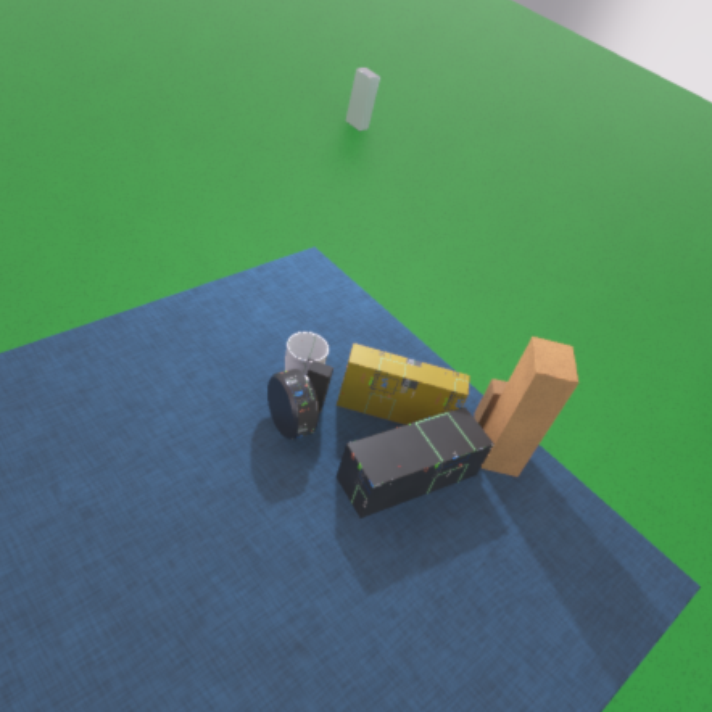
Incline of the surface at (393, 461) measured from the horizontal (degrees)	0
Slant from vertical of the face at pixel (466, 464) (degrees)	0
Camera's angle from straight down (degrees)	47
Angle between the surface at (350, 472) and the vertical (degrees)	0
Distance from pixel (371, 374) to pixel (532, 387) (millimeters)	202
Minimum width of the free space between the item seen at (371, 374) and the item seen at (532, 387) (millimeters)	45
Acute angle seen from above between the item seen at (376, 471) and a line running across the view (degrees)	29
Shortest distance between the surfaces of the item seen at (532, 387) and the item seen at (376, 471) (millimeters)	13
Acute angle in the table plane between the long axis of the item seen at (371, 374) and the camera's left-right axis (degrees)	10
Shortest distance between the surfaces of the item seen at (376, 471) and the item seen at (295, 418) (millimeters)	52
